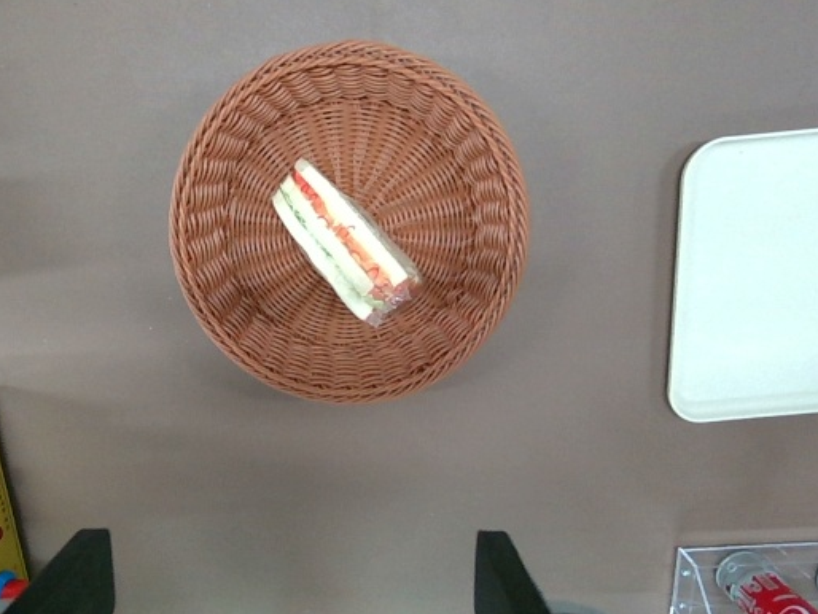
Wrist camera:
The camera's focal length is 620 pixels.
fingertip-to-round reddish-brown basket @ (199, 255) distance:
39.7 cm
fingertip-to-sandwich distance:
32.7 cm
